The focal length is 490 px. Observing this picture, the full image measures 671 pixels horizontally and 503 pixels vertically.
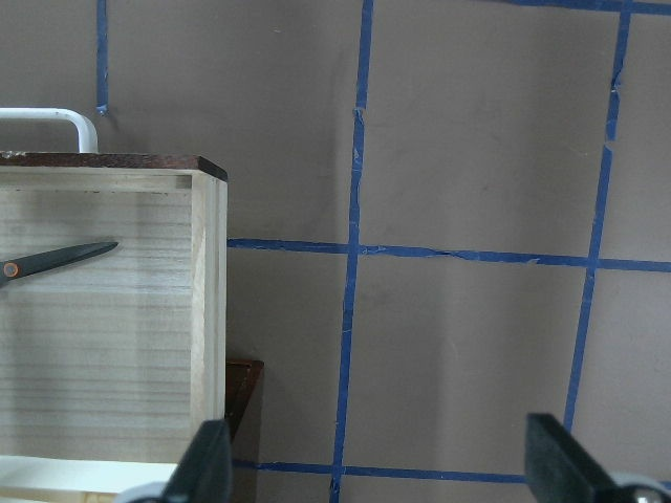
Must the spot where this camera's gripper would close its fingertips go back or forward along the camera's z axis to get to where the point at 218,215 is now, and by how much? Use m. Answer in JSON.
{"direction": "forward", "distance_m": 0.192}

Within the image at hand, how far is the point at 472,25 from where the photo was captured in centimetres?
44.6

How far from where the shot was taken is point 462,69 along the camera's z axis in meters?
0.45

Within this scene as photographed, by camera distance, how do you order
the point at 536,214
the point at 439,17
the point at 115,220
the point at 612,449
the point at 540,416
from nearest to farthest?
the point at 540,416
the point at 115,220
the point at 439,17
the point at 536,214
the point at 612,449

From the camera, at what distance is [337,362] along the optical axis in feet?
1.64

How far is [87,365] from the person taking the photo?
38.2cm

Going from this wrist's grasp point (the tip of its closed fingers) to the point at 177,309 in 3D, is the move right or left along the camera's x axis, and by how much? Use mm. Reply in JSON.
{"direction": "left", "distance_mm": 136}

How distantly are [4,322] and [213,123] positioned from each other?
0.793 ft

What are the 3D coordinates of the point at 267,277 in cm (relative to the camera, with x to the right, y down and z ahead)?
(-7.0, 2.5, 48.6)

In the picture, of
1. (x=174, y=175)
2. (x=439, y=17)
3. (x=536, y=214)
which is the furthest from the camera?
(x=536, y=214)

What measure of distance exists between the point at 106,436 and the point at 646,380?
517mm

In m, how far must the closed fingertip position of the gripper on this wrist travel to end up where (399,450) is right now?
0.39

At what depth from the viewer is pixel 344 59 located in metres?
0.45

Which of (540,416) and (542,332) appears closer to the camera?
(540,416)

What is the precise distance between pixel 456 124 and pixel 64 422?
0.42 metres

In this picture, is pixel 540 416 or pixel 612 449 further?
pixel 612 449

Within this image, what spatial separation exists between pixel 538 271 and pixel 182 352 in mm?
341

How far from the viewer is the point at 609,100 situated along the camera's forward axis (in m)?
0.46

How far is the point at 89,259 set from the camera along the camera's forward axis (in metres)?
0.38

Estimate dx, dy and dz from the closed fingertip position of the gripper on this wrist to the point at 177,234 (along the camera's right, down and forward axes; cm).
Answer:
(-13.4, -7.1, 21.4)

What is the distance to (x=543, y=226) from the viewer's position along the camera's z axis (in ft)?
1.56

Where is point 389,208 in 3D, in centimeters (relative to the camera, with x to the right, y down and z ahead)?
(5.0, -4.2, 47.4)

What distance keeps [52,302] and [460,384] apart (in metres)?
0.38

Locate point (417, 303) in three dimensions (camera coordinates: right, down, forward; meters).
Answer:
(0.080, 0.052, 0.490)

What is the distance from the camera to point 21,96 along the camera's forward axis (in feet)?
1.50

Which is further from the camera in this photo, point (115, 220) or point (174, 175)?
point (115, 220)

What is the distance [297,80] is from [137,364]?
0.934 ft
